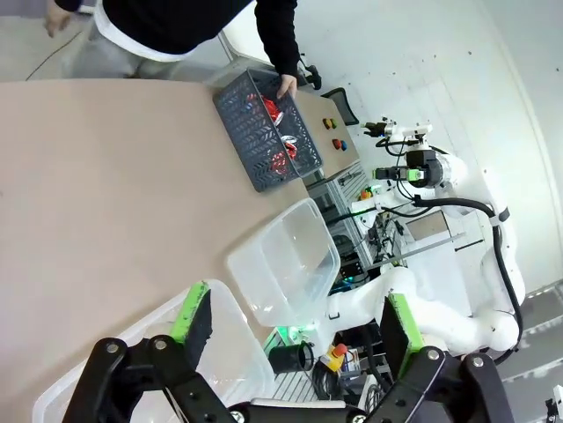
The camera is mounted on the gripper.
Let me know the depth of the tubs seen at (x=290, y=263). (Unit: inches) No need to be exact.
33 inches.

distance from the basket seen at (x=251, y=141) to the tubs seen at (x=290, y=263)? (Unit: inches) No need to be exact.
13 inches.

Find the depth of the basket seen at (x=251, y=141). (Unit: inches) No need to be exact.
31 inches.

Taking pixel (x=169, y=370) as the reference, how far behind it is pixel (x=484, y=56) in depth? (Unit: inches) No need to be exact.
104 inches.

